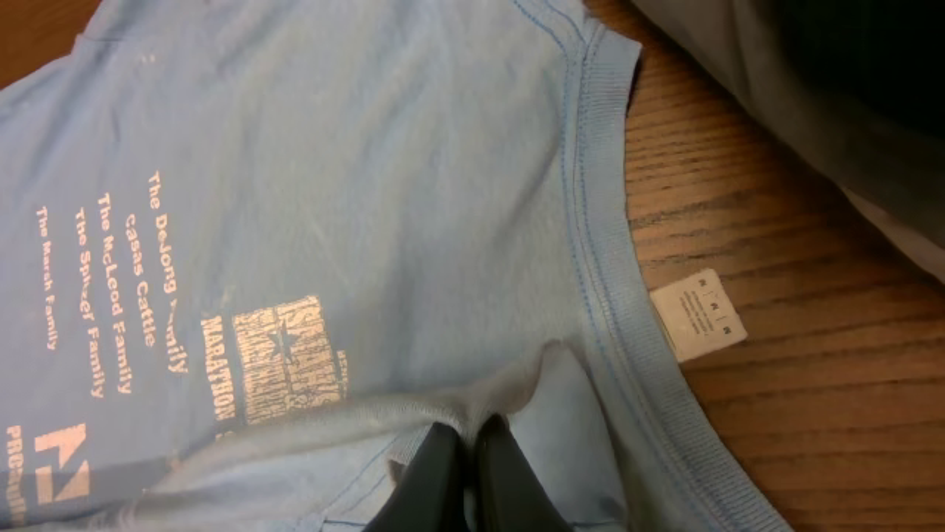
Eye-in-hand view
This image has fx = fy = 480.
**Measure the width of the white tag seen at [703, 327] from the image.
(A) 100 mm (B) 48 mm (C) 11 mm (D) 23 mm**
(D)

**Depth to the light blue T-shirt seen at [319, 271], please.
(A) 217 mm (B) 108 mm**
(A)

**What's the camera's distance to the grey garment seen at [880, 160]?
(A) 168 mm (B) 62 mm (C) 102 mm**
(C)

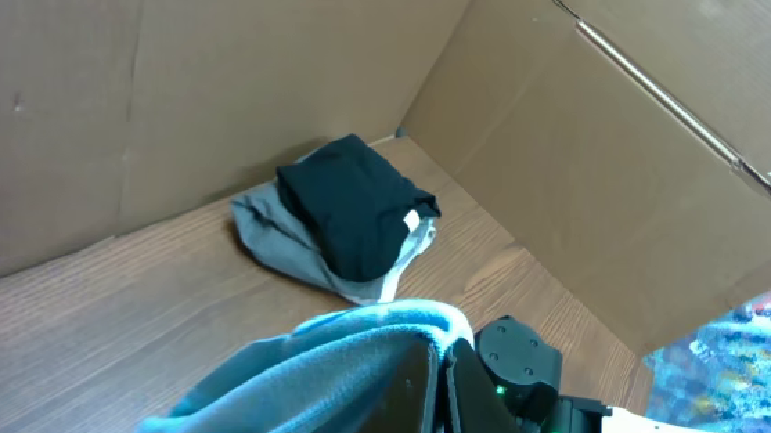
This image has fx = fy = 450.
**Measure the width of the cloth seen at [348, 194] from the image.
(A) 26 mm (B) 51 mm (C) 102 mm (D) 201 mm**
(D)

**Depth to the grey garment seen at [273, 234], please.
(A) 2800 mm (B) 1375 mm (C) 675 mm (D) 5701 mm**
(C)

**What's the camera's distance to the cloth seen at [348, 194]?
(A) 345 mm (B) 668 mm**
(B)

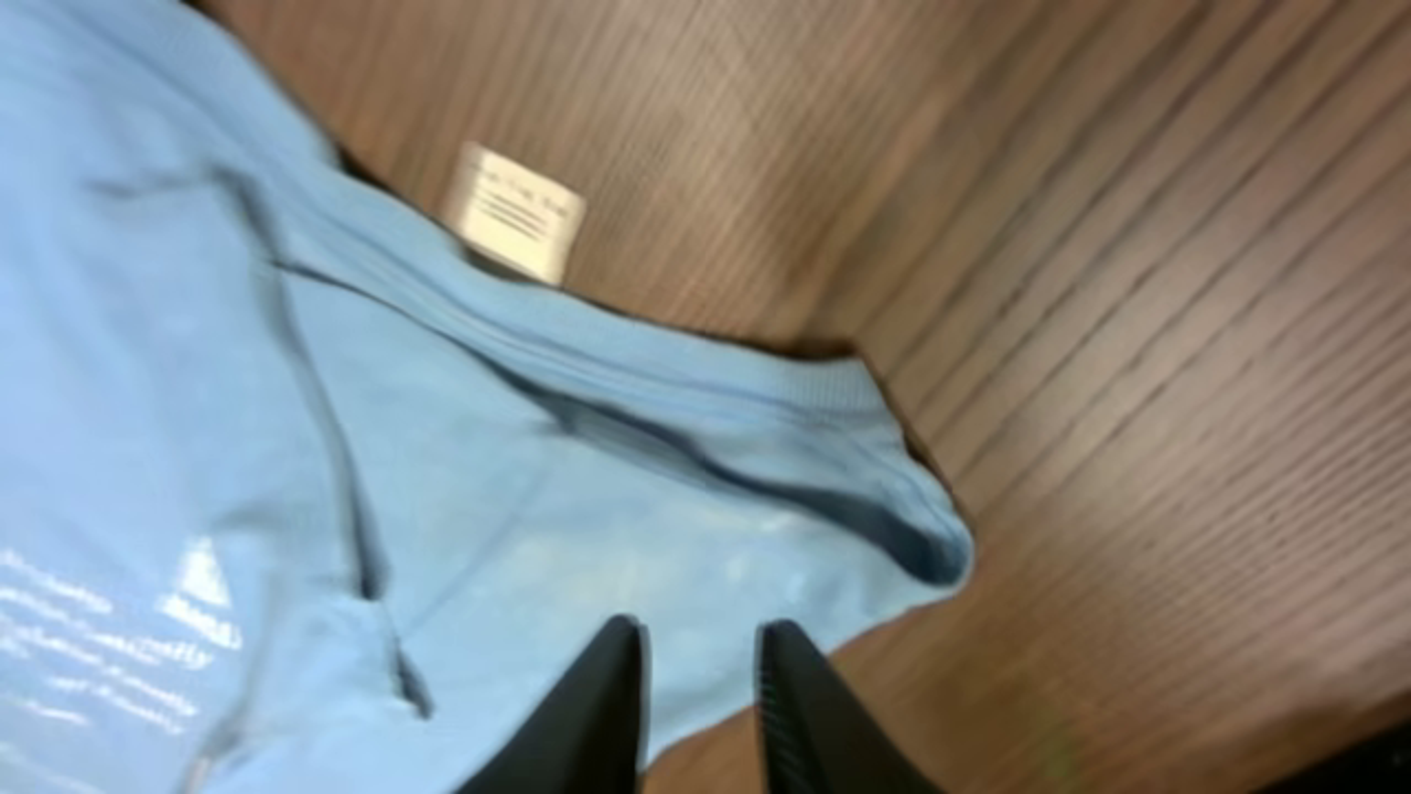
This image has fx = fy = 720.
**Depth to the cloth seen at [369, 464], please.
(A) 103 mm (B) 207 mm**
(B)

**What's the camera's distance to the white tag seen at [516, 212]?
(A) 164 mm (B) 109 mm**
(A)

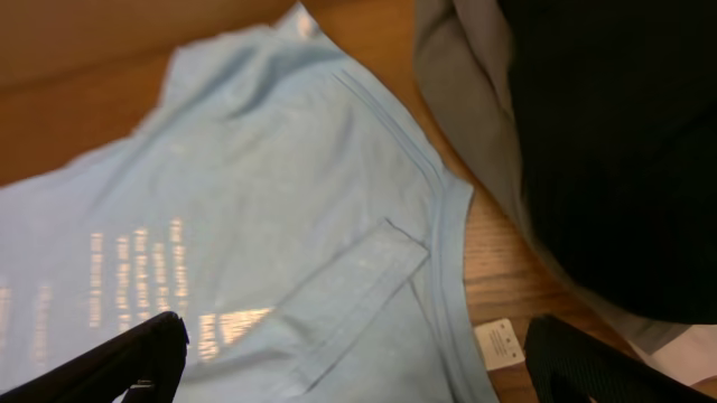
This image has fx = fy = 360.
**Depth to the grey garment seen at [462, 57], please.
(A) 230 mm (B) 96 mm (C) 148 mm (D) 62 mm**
(A)

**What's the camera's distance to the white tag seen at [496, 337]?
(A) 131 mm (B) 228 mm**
(B)

